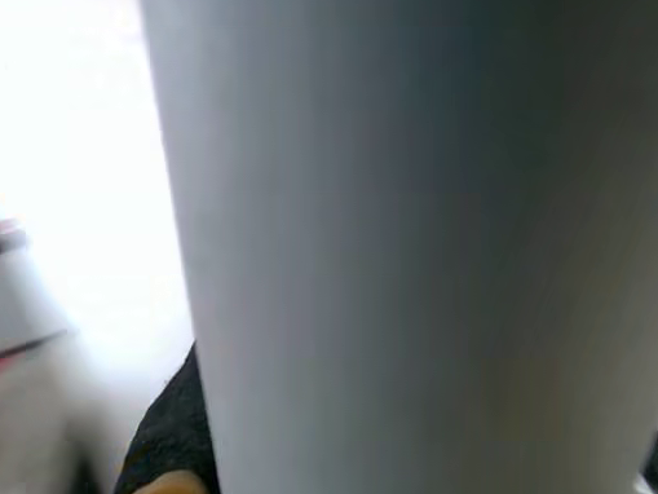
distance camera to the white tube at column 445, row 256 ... 0.048m.
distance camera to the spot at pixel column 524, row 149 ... 0.044m.
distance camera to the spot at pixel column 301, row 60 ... 0.044m.
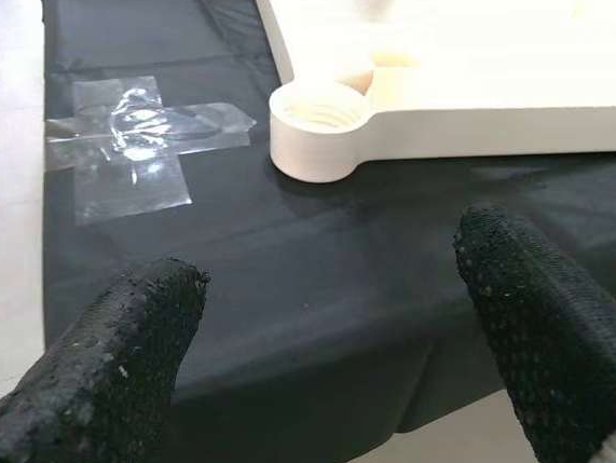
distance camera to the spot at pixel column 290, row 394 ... 0.183m.
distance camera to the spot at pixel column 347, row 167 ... 0.239m.
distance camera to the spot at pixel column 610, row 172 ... 0.279m.
